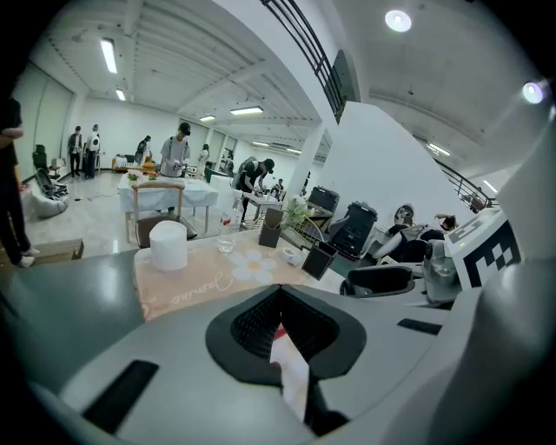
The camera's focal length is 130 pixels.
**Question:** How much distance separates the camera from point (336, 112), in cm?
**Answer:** 279.9 cm.

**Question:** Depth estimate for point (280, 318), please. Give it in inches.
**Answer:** 3.7 in.

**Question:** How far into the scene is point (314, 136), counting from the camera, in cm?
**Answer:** 237.7 cm.

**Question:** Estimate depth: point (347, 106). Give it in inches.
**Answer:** 101.8 in.

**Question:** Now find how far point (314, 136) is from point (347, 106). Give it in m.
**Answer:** 1.714 m.

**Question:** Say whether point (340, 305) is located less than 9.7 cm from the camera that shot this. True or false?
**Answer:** True.

